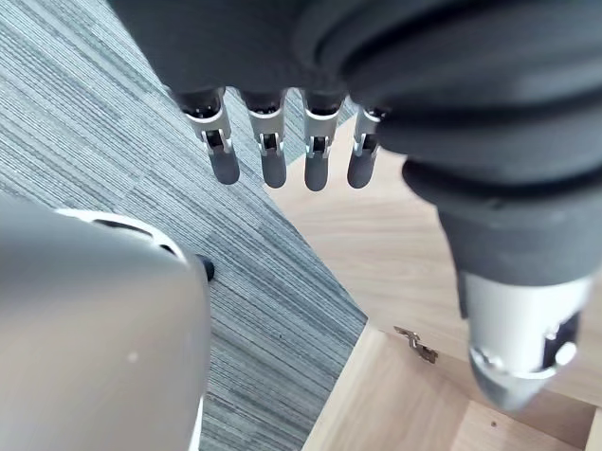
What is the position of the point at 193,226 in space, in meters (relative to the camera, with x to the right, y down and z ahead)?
(-0.209, 0.004, 0.574)

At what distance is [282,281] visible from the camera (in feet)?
2.09

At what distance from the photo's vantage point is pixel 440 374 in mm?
682

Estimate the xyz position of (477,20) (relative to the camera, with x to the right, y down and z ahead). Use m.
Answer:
(0.022, -0.026, 0.036)

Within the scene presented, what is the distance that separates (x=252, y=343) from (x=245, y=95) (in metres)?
0.58

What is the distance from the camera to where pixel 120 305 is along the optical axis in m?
0.09

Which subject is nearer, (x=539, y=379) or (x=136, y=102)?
(x=539, y=379)

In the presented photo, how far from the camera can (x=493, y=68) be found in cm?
3.8

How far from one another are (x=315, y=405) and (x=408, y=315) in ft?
1.07

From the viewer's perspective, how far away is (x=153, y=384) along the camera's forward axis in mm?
87

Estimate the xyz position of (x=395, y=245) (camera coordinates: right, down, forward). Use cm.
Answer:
(13.0, 2.8, 38.7)

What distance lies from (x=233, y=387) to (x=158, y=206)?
0.39 meters

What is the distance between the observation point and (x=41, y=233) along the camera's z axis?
0.08m

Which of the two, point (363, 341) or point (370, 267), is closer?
point (370, 267)

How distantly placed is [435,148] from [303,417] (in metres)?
0.73

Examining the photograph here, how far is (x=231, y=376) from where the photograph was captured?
1.890 ft

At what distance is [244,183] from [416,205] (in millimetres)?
404

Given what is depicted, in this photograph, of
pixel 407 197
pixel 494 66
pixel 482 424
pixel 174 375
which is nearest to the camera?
pixel 494 66

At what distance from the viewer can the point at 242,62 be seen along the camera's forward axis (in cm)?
6.8

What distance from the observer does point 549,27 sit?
0.03m

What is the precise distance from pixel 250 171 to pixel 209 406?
478 mm

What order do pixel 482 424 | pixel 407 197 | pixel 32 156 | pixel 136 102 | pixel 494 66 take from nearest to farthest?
pixel 494 66, pixel 407 197, pixel 32 156, pixel 136 102, pixel 482 424
